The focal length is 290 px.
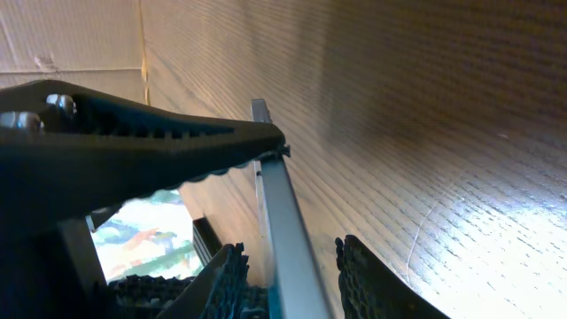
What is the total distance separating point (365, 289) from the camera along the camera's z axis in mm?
64

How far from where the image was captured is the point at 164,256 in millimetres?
954

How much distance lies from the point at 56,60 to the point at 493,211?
710 millimetres

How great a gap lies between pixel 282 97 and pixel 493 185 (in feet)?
0.48

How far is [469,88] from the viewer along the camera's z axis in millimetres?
110

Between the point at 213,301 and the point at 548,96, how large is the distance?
0.381ft

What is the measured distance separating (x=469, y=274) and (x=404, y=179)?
0.159 ft

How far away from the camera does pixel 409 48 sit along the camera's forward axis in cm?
12.6

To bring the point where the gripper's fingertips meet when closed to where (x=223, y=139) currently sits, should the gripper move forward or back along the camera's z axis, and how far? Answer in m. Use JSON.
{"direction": "back", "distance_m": 0.019}

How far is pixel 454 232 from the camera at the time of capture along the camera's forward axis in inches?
4.93

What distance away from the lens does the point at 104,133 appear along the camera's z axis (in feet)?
0.29

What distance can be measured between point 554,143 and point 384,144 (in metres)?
0.07

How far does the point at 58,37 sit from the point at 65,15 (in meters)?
0.04

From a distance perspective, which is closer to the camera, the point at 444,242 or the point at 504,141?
the point at 504,141

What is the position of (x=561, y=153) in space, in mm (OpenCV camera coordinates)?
(90, -1, 91)

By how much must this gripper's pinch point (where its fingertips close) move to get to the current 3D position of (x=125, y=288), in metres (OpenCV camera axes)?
(-0.069, 0.023, 0.032)

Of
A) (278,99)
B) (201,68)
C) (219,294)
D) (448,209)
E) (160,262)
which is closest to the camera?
(219,294)

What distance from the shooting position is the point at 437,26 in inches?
4.53

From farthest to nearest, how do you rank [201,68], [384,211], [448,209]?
[201,68] > [384,211] > [448,209]

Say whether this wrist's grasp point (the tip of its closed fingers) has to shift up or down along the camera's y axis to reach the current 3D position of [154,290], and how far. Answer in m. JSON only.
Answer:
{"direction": "down", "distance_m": 0.023}

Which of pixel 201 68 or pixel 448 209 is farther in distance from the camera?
pixel 201 68

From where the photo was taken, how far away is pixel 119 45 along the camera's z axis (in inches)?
23.33

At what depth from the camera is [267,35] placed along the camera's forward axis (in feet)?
0.71

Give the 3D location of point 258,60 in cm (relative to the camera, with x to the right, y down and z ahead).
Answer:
(-1.8, -8.0, 23.4)

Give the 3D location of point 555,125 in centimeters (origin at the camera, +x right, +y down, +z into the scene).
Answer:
(8.8, -1.1, 9.1)

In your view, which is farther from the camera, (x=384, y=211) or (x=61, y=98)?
(x=384, y=211)

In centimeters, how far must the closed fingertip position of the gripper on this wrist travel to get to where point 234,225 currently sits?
27.6
